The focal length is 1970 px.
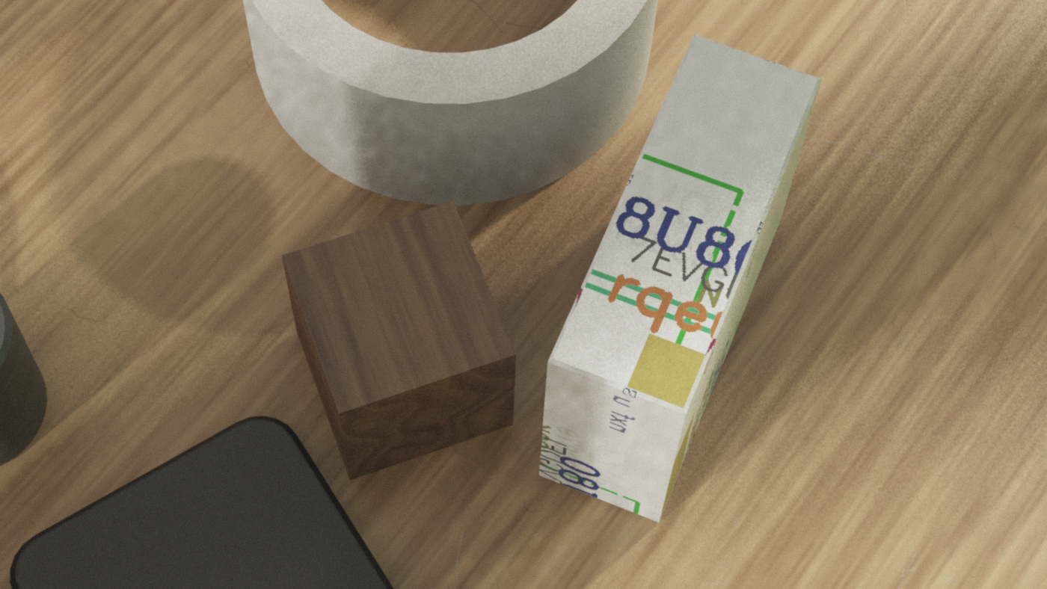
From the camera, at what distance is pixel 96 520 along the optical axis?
443 mm

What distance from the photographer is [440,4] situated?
1.690ft

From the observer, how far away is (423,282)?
434mm

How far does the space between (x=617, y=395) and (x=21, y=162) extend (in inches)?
7.06

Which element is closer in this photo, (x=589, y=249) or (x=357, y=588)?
(x=357, y=588)

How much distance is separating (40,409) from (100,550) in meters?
0.04

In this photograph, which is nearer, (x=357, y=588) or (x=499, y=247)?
(x=357, y=588)

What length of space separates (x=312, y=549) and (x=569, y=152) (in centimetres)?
11.7

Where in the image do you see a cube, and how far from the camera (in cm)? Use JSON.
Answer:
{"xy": [402, 338], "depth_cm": 42.8}

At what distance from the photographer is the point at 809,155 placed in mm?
497

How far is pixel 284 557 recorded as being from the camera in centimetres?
44.0

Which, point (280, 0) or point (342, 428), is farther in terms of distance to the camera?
point (280, 0)

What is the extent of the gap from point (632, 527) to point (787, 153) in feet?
0.31

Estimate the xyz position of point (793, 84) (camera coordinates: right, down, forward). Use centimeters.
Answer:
(5.9, -4.6, 42.9)

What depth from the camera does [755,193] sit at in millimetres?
416

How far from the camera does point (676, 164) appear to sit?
41.9 cm

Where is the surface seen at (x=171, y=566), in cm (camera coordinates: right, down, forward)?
(-7.8, 6.0, 43.8)

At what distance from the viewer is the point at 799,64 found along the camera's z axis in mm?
509
